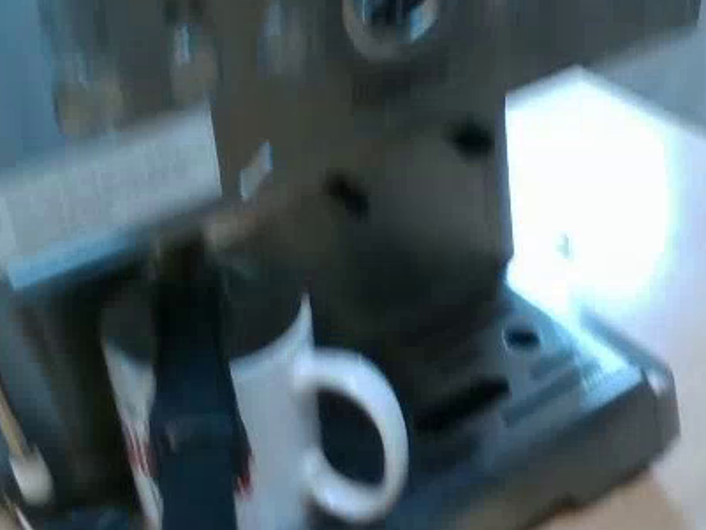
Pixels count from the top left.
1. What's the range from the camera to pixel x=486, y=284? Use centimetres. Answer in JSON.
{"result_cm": 57.9}
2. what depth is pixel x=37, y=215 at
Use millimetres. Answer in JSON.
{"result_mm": 289}
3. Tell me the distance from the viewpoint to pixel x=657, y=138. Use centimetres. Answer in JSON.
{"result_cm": 82.3}
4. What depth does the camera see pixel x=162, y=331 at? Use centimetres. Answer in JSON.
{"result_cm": 32.9}
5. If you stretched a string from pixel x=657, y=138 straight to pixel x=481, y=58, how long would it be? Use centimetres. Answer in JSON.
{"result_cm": 49.8}
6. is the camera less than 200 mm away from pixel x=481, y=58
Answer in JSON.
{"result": false}
